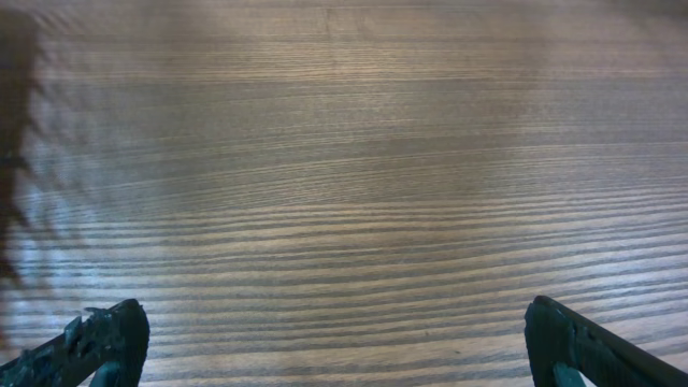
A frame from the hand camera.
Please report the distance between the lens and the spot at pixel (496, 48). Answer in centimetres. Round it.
35
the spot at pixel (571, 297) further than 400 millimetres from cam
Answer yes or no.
No
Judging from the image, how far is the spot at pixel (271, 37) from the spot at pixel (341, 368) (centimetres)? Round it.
28
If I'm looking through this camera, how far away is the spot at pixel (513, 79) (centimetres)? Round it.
33
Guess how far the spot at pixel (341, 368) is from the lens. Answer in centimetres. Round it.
20
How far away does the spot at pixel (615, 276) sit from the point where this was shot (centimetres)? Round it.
24
